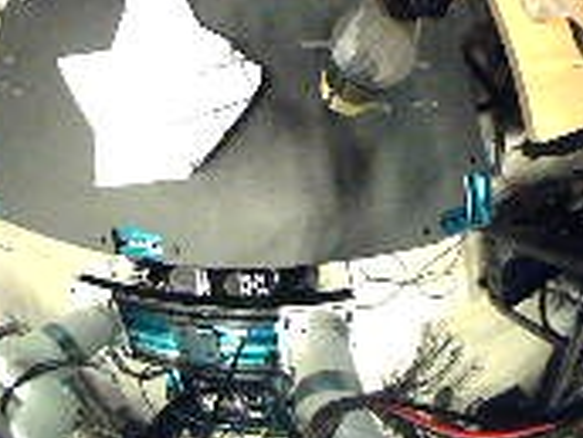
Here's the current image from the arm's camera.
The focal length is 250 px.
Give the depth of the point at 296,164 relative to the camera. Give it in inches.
14.2 inches

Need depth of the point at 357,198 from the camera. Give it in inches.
14.5 inches

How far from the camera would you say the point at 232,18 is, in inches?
12.3 inches

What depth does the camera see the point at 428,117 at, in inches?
13.2 inches

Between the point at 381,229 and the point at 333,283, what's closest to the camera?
the point at 381,229

